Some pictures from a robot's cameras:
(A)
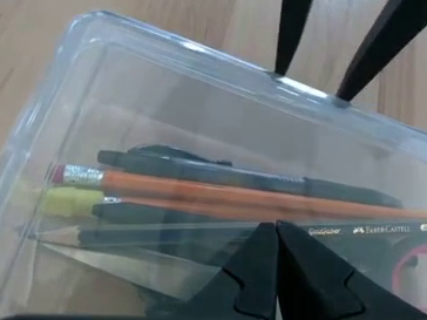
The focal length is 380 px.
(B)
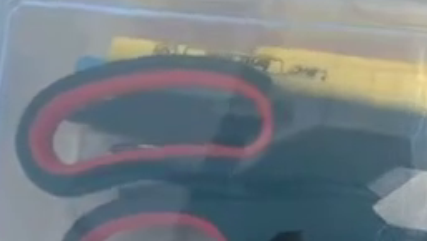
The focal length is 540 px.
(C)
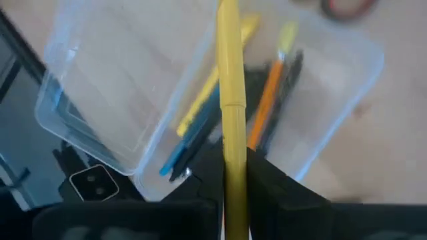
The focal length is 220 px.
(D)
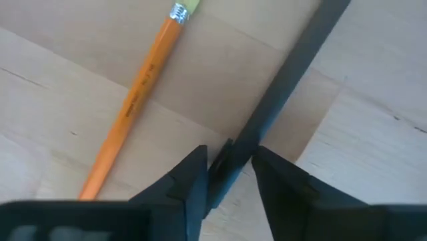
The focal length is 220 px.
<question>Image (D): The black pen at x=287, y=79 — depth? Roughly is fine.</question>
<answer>4 inches</answer>
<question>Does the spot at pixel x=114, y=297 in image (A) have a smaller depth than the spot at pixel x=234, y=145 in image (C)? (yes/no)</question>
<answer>No</answer>
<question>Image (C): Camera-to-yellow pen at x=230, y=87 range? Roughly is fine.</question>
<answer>4 inches</answer>
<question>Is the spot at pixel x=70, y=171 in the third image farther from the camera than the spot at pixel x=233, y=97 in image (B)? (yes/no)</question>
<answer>Yes</answer>
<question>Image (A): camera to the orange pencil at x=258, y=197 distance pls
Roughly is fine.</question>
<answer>6 inches</answer>
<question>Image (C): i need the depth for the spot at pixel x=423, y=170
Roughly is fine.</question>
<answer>6 inches</answer>
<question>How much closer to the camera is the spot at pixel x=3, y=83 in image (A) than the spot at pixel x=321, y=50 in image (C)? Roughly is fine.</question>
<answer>1 inch</answer>
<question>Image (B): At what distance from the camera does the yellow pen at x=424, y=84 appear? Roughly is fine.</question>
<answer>5 inches</answer>
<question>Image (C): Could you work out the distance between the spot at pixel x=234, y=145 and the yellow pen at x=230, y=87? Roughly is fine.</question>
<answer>1 inch</answer>
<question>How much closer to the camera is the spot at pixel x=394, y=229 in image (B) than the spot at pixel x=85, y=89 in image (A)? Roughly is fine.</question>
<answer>1 inch</answer>
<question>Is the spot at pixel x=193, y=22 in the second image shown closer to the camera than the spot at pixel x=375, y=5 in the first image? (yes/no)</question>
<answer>Yes</answer>
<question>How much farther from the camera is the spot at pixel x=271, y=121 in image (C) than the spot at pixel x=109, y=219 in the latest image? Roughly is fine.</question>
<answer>6 inches</answer>
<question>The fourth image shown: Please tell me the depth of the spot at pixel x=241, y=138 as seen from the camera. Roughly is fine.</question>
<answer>4 inches</answer>
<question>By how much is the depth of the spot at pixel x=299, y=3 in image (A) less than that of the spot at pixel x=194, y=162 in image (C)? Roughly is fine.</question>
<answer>3 inches</answer>
